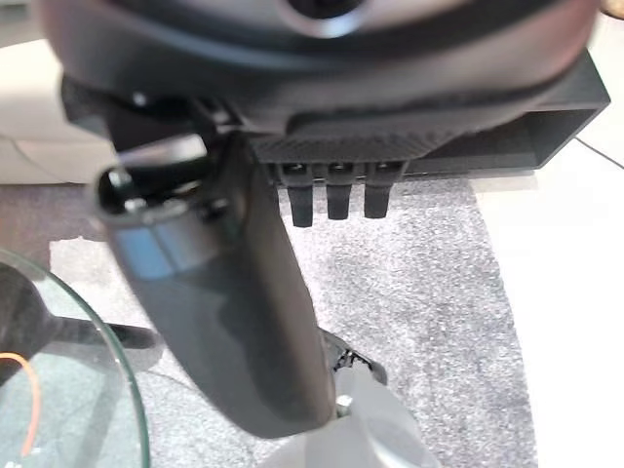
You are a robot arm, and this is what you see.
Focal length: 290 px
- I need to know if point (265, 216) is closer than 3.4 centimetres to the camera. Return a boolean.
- false
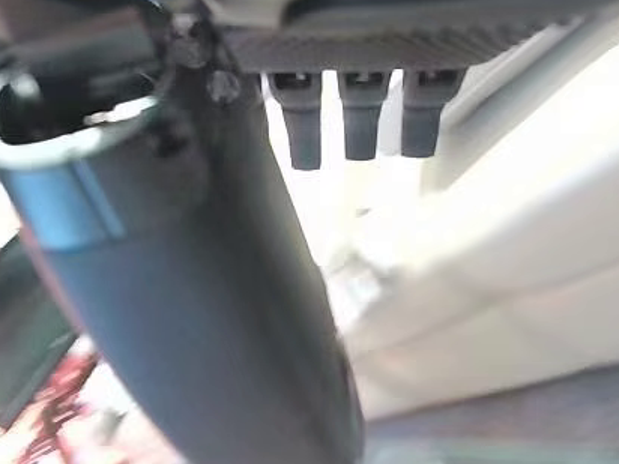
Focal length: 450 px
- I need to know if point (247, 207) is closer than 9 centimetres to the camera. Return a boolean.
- true
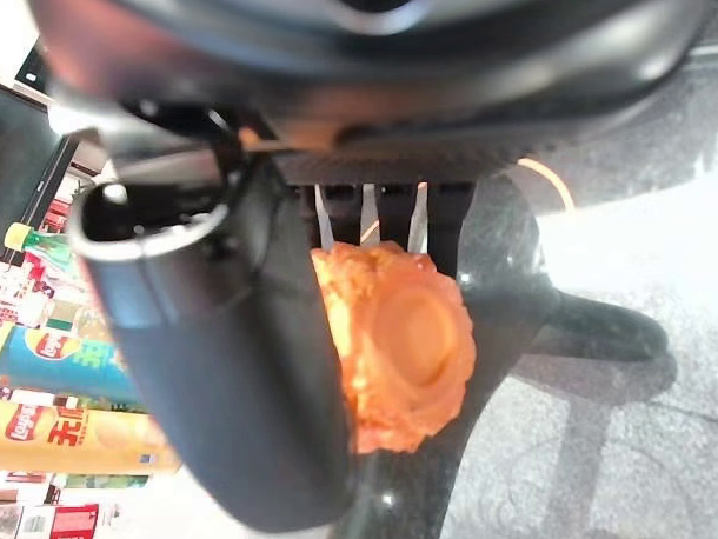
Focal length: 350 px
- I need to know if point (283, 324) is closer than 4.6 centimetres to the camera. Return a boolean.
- false
